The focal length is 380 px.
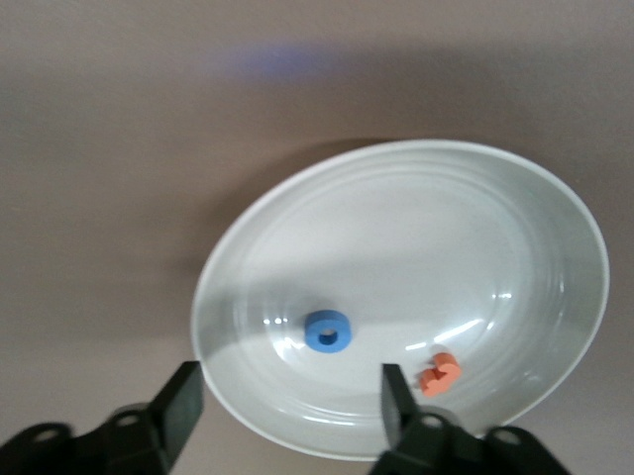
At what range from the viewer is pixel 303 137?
16.0cm

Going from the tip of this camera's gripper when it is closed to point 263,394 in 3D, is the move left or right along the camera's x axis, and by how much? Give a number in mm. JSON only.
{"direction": "left", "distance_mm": 21}

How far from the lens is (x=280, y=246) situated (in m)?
0.180

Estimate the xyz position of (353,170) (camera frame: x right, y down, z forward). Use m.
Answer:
(0.014, -0.028, 0.159)

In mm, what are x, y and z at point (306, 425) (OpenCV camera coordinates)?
(-8, 112, 229)

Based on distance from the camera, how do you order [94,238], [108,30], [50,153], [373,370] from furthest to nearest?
[373,370]
[94,238]
[50,153]
[108,30]

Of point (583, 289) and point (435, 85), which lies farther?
point (583, 289)

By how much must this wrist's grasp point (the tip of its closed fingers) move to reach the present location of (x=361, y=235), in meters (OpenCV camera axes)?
(0.030, -0.062, 0.017)

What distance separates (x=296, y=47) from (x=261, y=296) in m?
0.115

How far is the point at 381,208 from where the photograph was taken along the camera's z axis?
17.4 cm

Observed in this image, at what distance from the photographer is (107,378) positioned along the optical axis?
222mm

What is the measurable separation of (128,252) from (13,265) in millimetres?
56

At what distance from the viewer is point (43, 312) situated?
19.7cm

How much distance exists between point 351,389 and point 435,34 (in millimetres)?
193

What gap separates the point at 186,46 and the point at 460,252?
150mm

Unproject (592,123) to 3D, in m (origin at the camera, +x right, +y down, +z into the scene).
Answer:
(0.118, -0.050, 0.164)

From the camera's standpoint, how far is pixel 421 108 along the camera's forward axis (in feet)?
0.514

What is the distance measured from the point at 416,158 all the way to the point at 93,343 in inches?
7.65

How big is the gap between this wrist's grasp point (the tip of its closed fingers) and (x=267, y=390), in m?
0.064

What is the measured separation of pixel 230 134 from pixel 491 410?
0.696 feet

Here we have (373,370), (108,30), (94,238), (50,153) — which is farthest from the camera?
(373,370)

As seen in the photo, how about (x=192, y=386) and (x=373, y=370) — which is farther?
(x=373, y=370)

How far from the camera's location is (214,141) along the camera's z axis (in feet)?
0.520

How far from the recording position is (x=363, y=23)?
14.1cm

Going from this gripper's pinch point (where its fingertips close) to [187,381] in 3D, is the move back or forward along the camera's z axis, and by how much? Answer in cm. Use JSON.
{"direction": "back", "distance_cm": 2.9}

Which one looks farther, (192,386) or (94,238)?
(94,238)

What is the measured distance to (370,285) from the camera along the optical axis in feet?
0.642
